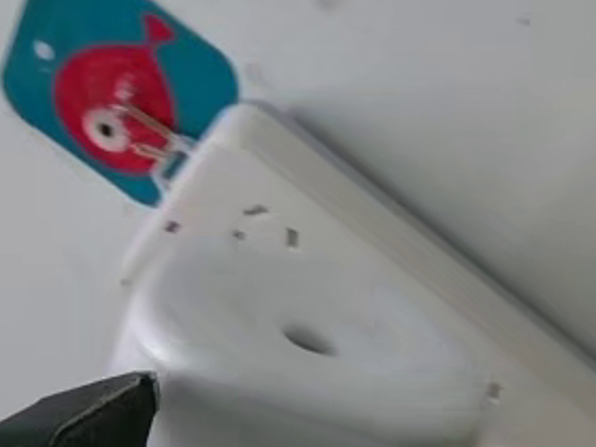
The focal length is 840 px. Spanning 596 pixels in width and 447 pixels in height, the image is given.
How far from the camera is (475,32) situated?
247 mm

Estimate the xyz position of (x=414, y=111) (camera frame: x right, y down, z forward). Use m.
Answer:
(0.036, -0.034, 0.262)

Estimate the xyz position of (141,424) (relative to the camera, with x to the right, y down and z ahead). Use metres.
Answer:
(-0.017, 0.022, 0.093)

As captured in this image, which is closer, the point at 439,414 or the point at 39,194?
the point at 439,414

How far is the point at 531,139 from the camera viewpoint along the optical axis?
0.842 ft

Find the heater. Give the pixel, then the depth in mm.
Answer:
(303, 439), 102 mm

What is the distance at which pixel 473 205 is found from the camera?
0.269 meters

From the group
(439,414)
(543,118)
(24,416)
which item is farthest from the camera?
(543,118)

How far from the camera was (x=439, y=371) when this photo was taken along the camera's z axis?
4.58 inches

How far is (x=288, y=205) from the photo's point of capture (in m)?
0.265

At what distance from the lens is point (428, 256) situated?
257mm

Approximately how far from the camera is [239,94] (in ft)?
0.900

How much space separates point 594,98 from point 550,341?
0.076 metres

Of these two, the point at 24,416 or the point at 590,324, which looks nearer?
the point at 24,416

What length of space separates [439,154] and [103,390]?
0.625 ft

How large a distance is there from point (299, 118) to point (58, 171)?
94mm

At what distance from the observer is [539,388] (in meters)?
0.268

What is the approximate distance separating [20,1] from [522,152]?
6.56 inches
